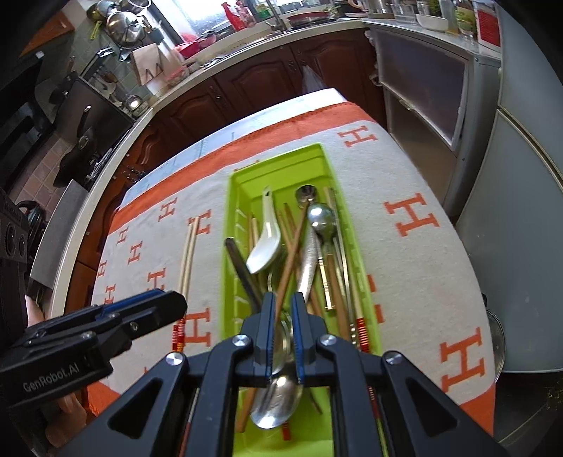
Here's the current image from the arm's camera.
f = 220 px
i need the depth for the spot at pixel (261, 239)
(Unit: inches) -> About 9.0 in.
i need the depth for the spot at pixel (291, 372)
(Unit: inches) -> About 5.7 in.
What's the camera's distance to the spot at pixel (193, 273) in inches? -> About 10.4 in.
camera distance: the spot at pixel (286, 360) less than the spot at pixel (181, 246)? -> Yep.
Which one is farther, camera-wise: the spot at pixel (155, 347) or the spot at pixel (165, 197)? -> The spot at pixel (165, 197).
